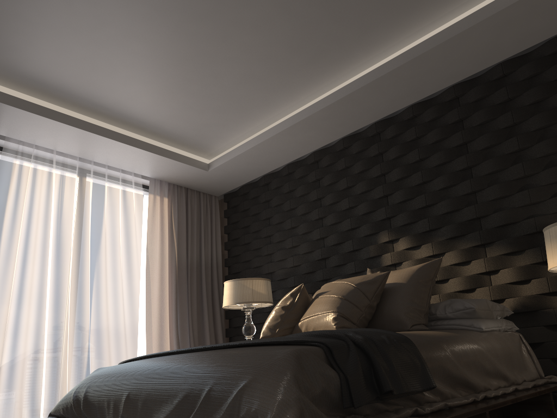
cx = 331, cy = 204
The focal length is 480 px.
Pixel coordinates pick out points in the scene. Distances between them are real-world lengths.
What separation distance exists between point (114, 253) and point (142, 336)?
85 centimetres

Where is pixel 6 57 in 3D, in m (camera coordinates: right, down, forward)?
(-2.27, -1.03, 3.34)

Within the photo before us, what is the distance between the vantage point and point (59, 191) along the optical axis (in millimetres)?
4390

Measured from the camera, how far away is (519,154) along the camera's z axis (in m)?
3.38

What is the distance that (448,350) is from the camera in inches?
93.1

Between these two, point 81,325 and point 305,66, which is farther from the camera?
point 81,325

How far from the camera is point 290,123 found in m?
4.28

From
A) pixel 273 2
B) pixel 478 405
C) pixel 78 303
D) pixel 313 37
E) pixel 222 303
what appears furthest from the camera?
pixel 222 303

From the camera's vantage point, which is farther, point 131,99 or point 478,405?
point 131,99

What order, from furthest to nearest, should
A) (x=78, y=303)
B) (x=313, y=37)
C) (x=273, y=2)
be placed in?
(x=78, y=303)
(x=313, y=37)
(x=273, y=2)

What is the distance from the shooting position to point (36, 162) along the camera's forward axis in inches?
167

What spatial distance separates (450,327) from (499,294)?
524 mm

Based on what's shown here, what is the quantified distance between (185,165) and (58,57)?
172 cm

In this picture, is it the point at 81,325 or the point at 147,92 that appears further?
the point at 81,325

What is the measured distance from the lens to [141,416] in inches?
79.4

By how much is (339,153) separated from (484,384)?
8.81ft

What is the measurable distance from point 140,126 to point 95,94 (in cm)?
60

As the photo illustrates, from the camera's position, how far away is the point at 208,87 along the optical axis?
391 cm

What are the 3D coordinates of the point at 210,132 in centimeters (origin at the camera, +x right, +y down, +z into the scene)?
(-118, -70, 467)

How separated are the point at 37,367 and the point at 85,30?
2.65 metres

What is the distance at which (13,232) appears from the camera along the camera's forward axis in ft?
12.9

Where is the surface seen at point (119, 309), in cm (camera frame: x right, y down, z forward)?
(-201, 100, 455)

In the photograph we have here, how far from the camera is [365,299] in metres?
2.98
